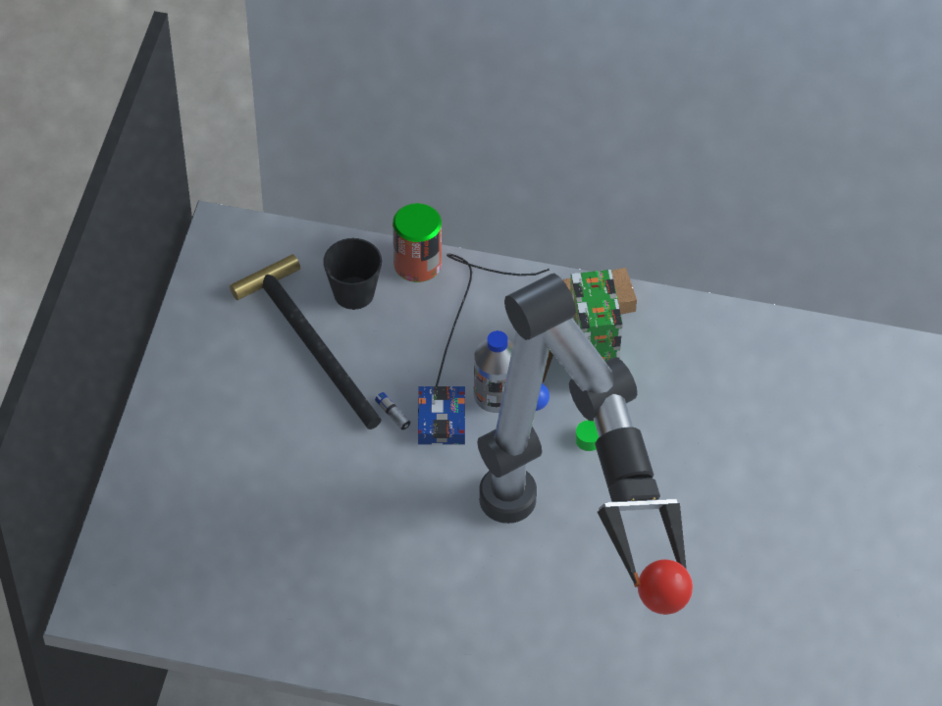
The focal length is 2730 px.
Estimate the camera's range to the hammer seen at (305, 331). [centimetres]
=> 410
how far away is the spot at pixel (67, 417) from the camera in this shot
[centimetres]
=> 381
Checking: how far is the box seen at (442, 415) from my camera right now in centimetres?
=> 401
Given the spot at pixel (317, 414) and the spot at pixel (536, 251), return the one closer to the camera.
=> spot at pixel (317, 414)
